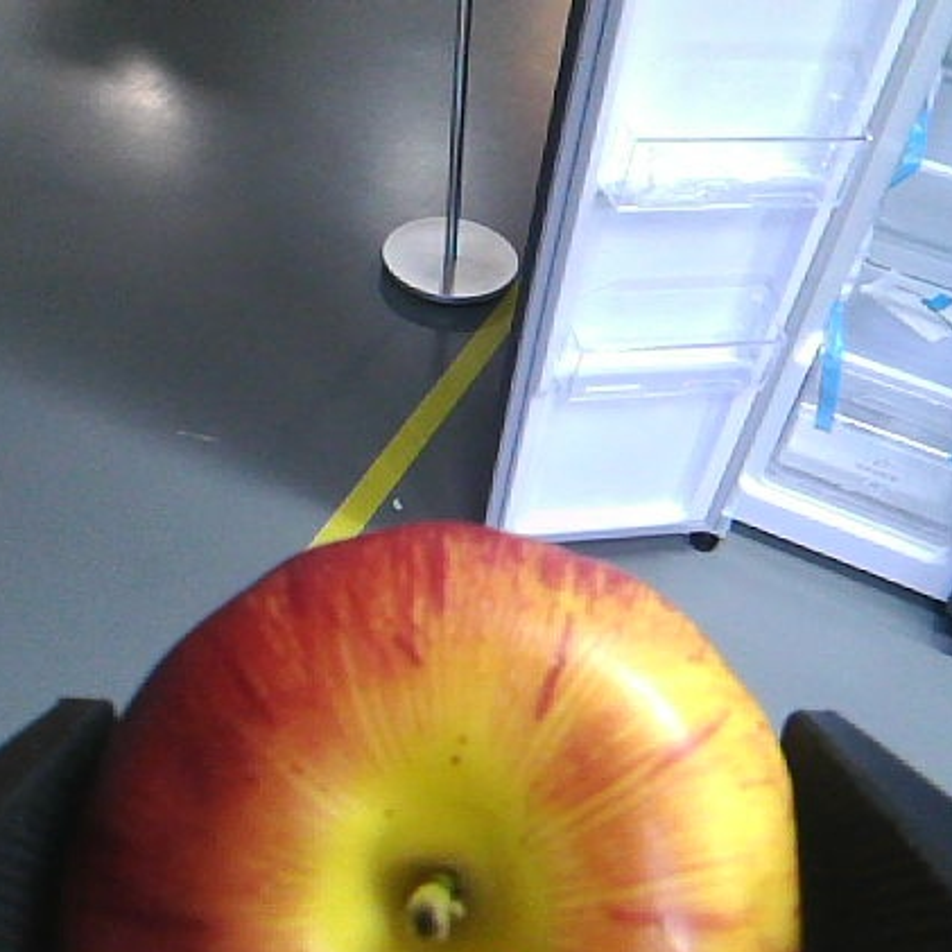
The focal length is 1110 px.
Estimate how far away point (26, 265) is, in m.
2.120
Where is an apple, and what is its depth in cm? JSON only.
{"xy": [439, 819], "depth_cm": 9.7}
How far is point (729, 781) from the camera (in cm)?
9.9
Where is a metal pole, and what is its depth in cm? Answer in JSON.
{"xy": [453, 182], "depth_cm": 207.2}
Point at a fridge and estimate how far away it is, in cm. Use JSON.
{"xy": [851, 243], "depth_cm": 141.0}
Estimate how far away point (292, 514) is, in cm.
173.7
